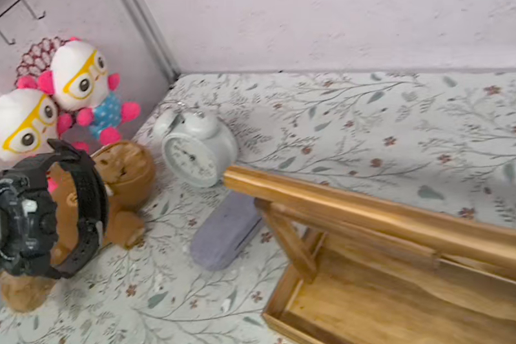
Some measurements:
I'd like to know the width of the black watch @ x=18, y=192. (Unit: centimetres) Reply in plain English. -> The black watch @ x=18, y=192 has a width of 5.8 cm.
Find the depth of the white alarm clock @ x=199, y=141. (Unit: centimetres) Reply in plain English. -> The picture puts the white alarm clock @ x=199, y=141 at a depth of 61.8 cm.
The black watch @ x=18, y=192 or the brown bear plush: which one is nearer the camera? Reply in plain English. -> Comparing the black watch @ x=18, y=192 with the brown bear plush, the nearer to the camera is the black watch.
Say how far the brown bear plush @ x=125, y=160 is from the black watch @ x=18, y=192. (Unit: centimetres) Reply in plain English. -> The brown bear plush @ x=125, y=160 and the black watch @ x=18, y=192 are 46.1 cm apart.
